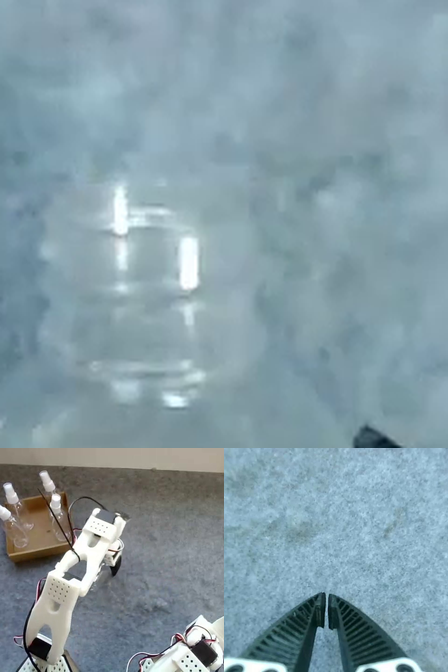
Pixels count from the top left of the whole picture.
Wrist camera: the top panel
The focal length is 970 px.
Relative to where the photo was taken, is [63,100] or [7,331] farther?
[7,331]

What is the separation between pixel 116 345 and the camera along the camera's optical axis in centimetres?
12.5

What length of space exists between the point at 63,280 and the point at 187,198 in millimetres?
22

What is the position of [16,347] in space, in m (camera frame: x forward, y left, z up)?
(0.123, 0.027, -0.016)

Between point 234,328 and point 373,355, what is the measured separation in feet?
0.059

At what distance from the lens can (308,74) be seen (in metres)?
0.098

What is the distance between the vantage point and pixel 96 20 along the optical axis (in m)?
0.094

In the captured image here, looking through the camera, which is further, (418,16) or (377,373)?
(377,373)

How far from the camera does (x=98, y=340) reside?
125 millimetres

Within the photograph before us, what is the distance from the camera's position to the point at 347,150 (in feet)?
0.337

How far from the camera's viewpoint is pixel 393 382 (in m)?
0.120

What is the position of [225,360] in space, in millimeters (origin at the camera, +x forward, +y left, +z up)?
(127, 0, -18)

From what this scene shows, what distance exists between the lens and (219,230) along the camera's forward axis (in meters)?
0.113

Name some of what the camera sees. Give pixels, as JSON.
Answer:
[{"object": "clear bottle", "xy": [135, 314]}]

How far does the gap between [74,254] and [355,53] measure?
4.1 centimetres

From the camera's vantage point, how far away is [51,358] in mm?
127

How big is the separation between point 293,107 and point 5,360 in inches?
2.01

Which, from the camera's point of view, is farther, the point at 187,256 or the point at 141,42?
the point at 187,256
